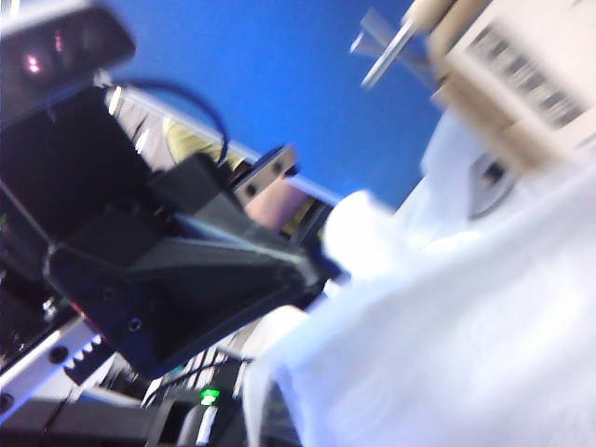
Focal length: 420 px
### Distance from camera to the spot @ (521, 74): does it exceed 0.08 m?
Yes.

### I'd like the distance from the camera to pixel (241, 213). A rough figure will do.
Approx. 0.14 m.

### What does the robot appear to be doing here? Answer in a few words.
Handling a white, cloth-like or bag-like item

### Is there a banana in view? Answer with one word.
No

### Depth of pixel (122, 273) from the viewer? A rough figure will do.
Approx. 0.14 m.

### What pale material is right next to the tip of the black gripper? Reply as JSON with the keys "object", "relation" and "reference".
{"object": "white sheet-like material", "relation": "next to", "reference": "tip of the black gripper"}

### Need the camera-distance difference: pixel (297, 19) minus pixel (101, 196). A rough figure will do.
Approx. 0.22 m.

